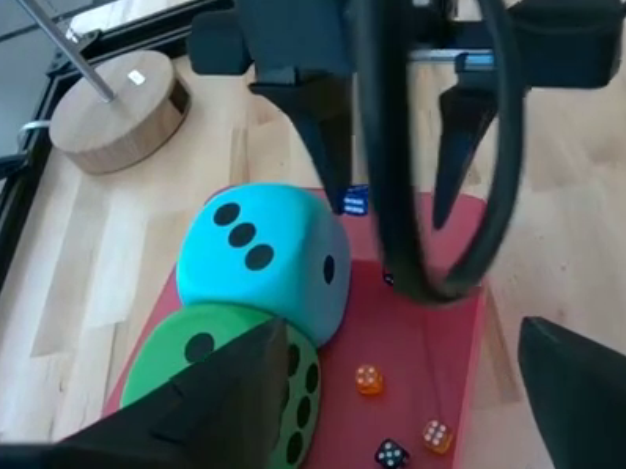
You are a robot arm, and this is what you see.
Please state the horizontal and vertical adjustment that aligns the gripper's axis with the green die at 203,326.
9.0 centimeters left, then 7.2 centimeters down
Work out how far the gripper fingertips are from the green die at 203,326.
17.7 centimeters
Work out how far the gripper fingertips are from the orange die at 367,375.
19.7 centimeters
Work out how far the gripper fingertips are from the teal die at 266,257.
17.6 centimeters
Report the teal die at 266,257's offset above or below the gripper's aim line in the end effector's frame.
4.4 centimeters down
